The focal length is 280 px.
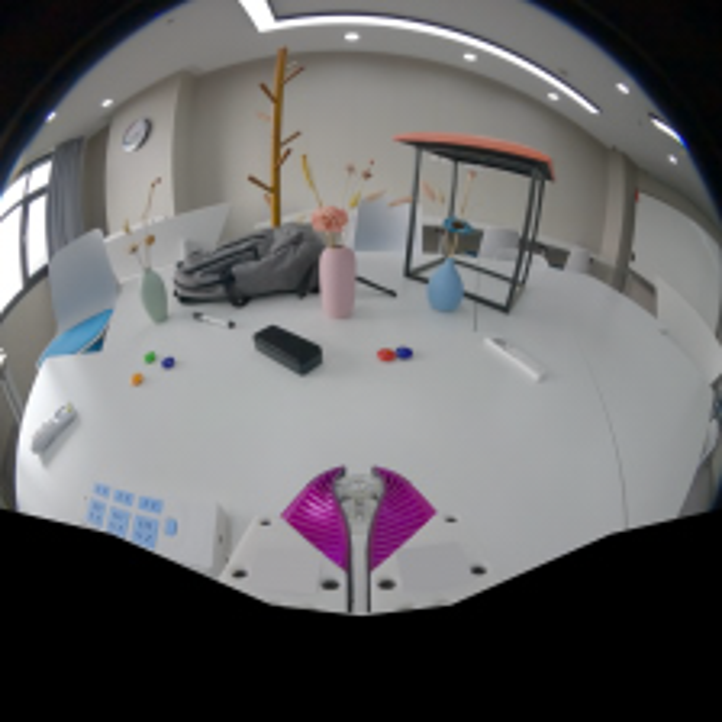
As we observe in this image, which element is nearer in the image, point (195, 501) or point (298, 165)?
point (195, 501)

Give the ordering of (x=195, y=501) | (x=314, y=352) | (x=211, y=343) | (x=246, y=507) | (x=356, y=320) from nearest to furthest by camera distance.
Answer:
(x=195, y=501), (x=246, y=507), (x=314, y=352), (x=211, y=343), (x=356, y=320)

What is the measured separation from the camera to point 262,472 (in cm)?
30.1

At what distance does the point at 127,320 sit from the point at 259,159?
2286mm

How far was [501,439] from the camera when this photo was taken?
348 mm

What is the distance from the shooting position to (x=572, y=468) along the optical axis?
292 millimetres

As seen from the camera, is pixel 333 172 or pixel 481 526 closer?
pixel 481 526

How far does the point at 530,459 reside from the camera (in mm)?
317

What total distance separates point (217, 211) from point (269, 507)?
5.241 ft

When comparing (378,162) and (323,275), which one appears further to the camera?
(378,162)

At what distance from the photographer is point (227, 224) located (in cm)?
236.8

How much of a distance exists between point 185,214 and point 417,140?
4.399 ft

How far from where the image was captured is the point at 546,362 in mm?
509

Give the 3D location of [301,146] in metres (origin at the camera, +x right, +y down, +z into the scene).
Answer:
(-0.563, -2.000, 2.028)

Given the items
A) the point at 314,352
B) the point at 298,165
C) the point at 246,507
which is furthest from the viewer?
the point at 298,165

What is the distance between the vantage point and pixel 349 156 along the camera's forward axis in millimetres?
2149

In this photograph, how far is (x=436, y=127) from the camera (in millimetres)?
1985

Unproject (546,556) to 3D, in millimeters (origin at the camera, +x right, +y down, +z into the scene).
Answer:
(207, 219, 198)

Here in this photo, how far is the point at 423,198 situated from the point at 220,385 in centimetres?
282.0

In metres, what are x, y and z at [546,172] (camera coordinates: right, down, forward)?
(0.501, -0.509, 0.498)

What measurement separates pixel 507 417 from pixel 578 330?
0.536 metres

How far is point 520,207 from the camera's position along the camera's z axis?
2536 mm

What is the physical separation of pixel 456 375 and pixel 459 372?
1.3cm
